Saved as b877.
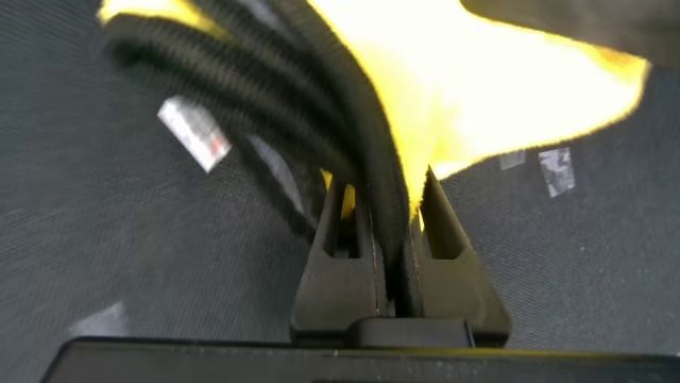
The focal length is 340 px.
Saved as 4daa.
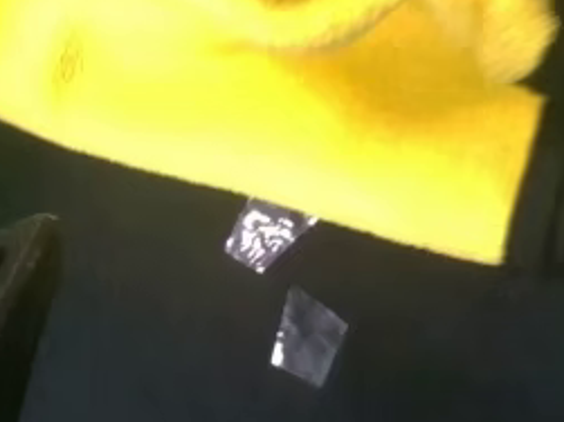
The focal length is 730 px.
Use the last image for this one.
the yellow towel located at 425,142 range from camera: 18 centimeters.
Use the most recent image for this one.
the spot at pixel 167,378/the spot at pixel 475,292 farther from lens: The spot at pixel 167,378.
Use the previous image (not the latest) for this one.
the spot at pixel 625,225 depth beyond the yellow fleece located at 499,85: 7 centimeters.
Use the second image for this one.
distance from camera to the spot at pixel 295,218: 21 centimeters.
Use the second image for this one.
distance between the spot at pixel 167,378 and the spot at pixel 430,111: 12 centimeters.
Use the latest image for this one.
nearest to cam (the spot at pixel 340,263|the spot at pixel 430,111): The spot at pixel 430,111.
